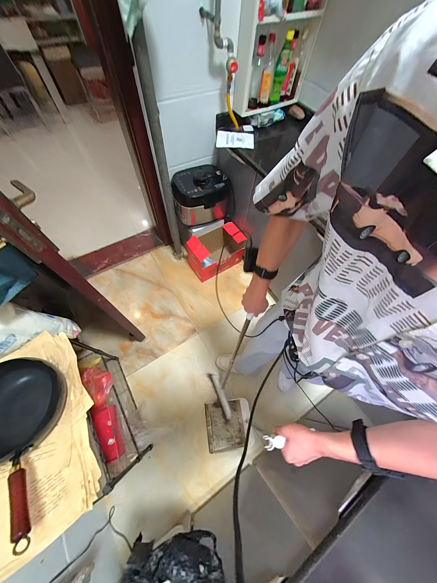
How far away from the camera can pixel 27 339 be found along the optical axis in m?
0.72

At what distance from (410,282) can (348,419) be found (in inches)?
45.22

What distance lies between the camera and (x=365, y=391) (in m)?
0.39

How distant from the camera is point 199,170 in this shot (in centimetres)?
116.6

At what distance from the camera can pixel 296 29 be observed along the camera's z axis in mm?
897

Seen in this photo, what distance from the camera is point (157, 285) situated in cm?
148.9

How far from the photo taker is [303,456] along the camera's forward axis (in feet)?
1.41

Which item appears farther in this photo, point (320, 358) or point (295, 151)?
point (320, 358)

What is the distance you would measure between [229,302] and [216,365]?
449 mm

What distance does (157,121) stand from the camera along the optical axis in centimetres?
82.5

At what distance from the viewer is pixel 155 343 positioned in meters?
1.31

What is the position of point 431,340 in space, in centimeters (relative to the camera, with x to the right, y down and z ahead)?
(23.0, 5.3, 21.7)

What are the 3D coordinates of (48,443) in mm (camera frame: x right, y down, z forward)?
(-516, 462, 614)

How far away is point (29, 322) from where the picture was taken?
708mm

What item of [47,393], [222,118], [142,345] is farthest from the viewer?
[142,345]

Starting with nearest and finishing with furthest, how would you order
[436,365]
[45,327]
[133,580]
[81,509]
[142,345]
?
[436,365] → [133,580] → [81,509] → [45,327] → [142,345]

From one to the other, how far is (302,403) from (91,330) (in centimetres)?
136.1

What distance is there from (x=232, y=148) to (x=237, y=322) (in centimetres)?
103.8

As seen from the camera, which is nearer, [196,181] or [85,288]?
[85,288]

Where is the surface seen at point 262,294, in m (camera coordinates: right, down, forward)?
(0.113, 0.009, 0.520)

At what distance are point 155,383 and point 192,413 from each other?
276mm

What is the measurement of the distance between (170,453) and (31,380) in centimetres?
76.7

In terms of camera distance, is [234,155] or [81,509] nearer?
[81,509]
